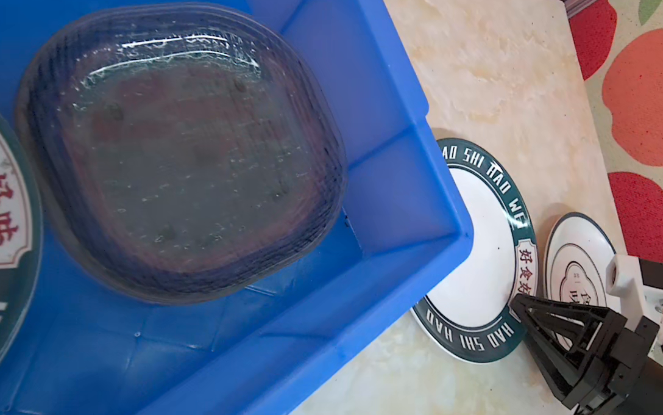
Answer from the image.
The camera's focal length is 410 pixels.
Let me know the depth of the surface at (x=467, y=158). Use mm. 367mm
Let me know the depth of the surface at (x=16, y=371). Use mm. 206mm
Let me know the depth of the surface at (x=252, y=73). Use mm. 255mm
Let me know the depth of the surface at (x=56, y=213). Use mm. 195mm
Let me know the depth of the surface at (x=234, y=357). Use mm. 227mm
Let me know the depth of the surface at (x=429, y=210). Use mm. 232mm
